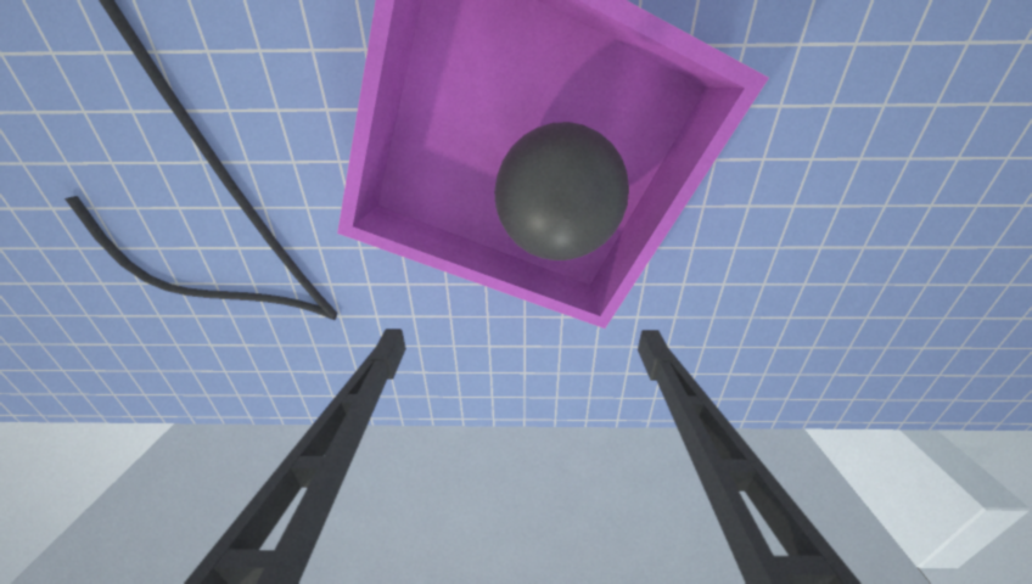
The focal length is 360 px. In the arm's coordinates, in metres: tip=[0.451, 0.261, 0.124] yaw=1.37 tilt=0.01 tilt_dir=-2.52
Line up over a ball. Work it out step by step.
Ball: at (561, 191)
Where the gripper would land: (522, 246)
Offset right in the image ≈ 0.017 m
Offset up in the image ≈ 0.032 m
Image right, in the arm's axes = (cos(yaw), sin(yaw)) = (cos(1.37), sin(1.37)) = (0.199, 0.980)
Image up, in the arm's axes = (-sin(yaw), cos(yaw)) = (-0.980, 0.199)
Move = offset right · image right + offset up · image up = 0.017 · (0.199, 0.980) + 0.032 · (-0.980, 0.199) = (-0.028, 0.023) m
Goal = tip + move = (0.451, 0.261) + (-0.028, 0.023) = (0.423, 0.284) m
Length of the move = √((-0.028)² + 0.023²) = 0.036 m
Lined up to begin with (within 0.02 m)? 0.036 ≥ 0.02, so no
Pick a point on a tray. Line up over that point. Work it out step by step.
Tray: at (511, 84)
Where the gripper would land: (522, 246)
Offset right in the image ≈ -0.005 m
Offset up in the image ≈ 0.070 m
Image right, in the arm's axes = (cos(yaw), sin(yaw)) = (cos(1.37), sin(1.37)) = (0.199, 0.980)
Image up, in the arm's axes = (-sin(yaw), cos(yaw)) = (-0.980, 0.199)
Move = offset right · image right + offset up · image up = -0.005 · (0.199, 0.980) + 0.070 · (-0.980, 0.199) = (-0.070, 0.009) m
Goal = tip + move = (0.451, 0.261) + (-0.070, 0.009) = (0.381, 0.270) m
Length of the move = √((-0.070)² + 0.009²) = 0.071 m
Lined up to begin with (within 0.02 m)? 0.071 ≥ 0.02, so no
